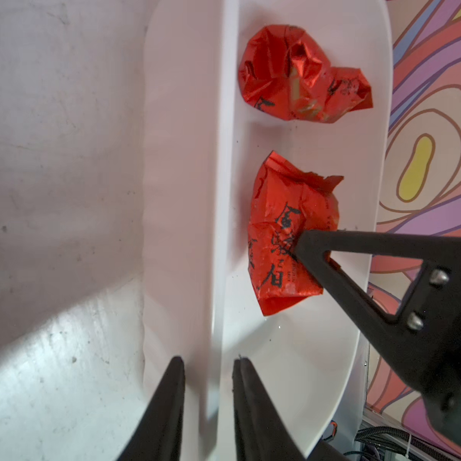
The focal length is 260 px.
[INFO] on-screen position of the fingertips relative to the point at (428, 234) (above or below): below
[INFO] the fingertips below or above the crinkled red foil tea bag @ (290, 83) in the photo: below
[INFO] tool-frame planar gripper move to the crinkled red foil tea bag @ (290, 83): right 5 cm, up 9 cm
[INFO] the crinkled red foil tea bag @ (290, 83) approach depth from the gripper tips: 10 cm
